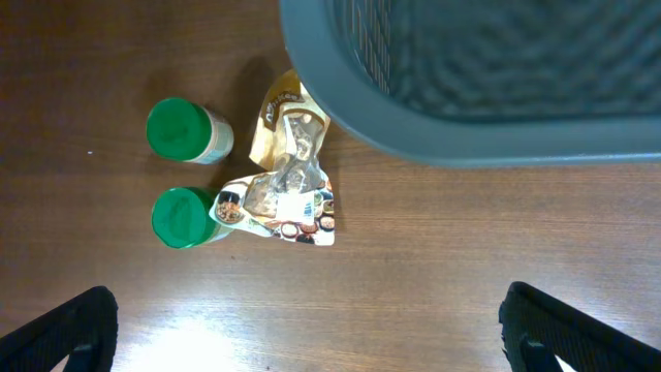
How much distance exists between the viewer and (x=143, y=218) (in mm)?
457

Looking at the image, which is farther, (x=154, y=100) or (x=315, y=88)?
(x=154, y=100)

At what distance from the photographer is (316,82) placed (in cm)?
12.8

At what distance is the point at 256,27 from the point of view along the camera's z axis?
43.1 cm

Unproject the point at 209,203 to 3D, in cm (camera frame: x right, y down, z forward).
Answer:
(-13.1, 1.8, 35.9)

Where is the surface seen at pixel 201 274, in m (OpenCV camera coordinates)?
(-0.171, 0.115, 0.439)

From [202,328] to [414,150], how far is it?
425 mm

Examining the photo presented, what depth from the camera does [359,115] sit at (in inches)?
4.89

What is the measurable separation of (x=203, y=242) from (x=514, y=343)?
13.25 inches

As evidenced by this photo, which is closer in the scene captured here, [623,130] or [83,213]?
[623,130]

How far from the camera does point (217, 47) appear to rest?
0.441 m

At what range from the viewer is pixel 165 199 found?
0.357 m

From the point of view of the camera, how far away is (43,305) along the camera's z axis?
0.486 m

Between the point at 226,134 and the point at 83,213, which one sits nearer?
the point at 226,134

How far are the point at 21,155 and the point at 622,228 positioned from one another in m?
0.792

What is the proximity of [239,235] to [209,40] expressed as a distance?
0.260 meters

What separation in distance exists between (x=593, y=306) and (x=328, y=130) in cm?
34.9

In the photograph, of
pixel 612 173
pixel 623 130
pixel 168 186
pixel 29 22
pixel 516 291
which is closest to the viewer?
pixel 516 291

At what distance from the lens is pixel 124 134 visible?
0.465m

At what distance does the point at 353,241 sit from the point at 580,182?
0.841 ft

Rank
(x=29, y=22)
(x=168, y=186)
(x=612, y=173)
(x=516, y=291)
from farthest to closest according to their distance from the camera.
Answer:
(x=29, y=22)
(x=168, y=186)
(x=612, y=173)
(x=516, y=291)

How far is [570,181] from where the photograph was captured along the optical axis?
1.182ft

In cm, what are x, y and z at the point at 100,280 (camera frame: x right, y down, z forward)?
(-32.6, 13.2, 46.8)
